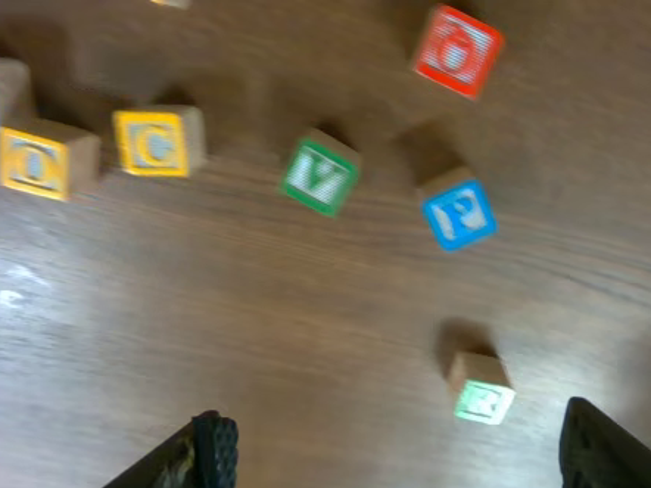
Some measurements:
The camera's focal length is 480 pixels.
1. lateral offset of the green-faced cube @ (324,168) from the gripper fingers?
0.028 m to the left
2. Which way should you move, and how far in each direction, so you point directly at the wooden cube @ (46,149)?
0.163 m to the left; 0.022 m up
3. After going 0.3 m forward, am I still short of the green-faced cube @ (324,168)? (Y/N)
N
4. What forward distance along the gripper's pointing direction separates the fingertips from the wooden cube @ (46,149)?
0.160 m
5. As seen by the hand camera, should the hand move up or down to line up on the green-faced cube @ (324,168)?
Up
